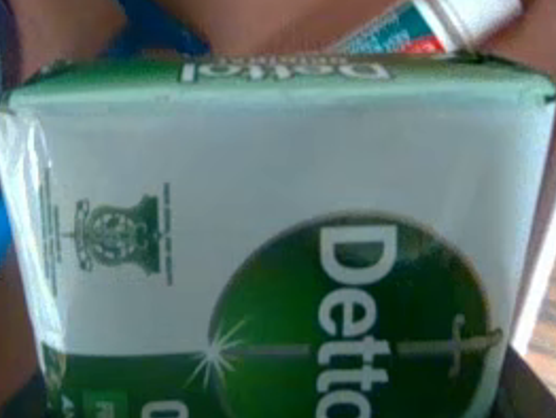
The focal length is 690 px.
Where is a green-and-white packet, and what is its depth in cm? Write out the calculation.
Pixel: (270, 206)
Opposite edges: (24, 281), (518, 281)
Span in the image = 518 - 24 = 494 px
Actual span ~ 4.7 cm
Distance = focal length * actual span / span in the image = 690 * 4.7 / 494 = 6.6 cm
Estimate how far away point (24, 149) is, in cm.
6.1
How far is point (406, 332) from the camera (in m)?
0.065
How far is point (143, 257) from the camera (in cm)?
6.3
